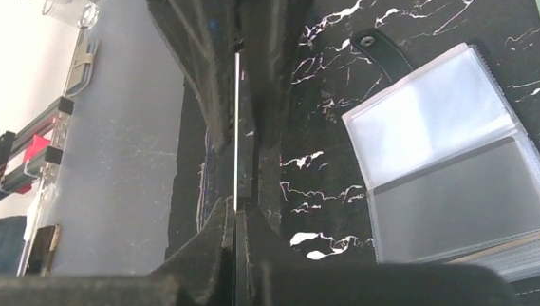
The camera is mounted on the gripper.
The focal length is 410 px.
Input: What's farther from the viewpoint: point (64, 145) or point (486, 10)?
Output: point (64, 145)
Input: What's the z-distance of point (112, 267) from the camera? No need to be exact. Spell it out.
Output: four hundred ninety-two millimetres
Input: Distance of point (437, 257) from the lens? No need to be exact. Spell it out.
Output: two hundred twenty-seven millimetres
Input: Can you see whether point (107, 9) or point (308, 156) is farther from the camera?
Output: point (107, 9)
Input: Estimate the real-world distance between point (112, 267) and point (437, 257). No need to be exact. Spell it out.
Output: three hundred ninety-seven millimetres
